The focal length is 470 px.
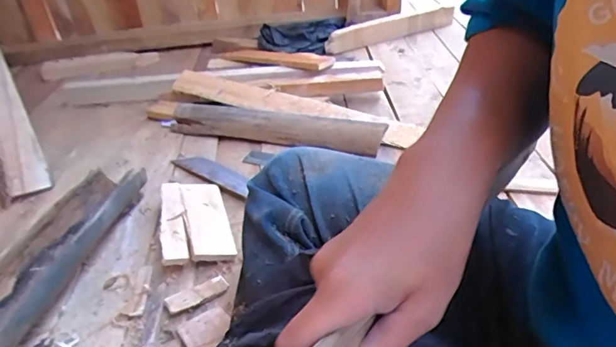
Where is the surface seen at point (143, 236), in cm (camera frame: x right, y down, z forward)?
(-25.2, 9.7, 71.5)

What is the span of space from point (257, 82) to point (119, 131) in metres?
0.322

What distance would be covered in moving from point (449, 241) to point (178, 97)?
3.000 ft

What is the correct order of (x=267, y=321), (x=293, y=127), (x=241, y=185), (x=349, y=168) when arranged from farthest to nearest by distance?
(x=293, y=127) → (x=241, y=185) → (x=349, y=168) → (x=267, y=321)

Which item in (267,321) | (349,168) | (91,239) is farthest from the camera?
(91,239)

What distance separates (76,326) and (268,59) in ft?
2.503

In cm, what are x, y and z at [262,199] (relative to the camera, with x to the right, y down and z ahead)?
(-4.6, 2.6, 47.2)

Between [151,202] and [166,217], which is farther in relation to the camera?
[151,202]

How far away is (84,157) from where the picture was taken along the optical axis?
958 millimetres

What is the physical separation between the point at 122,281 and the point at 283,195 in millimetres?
306

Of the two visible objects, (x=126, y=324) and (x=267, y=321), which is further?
(x=126, y=324)

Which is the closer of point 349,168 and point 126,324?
point 349,168

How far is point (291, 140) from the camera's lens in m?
0.885

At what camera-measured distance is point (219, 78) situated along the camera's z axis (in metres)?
1.075

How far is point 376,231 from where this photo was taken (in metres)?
0.237

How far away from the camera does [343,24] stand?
1.275 metres

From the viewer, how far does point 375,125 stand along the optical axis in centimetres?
84.1

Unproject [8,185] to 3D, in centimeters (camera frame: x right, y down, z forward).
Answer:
(-51.5, 2.0, 80.2)

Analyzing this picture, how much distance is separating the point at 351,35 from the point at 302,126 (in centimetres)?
48.0

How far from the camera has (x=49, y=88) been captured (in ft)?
4.351

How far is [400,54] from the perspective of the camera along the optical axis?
120.0cm

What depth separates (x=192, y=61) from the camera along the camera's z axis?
1.368 meters

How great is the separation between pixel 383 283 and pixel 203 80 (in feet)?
3.067
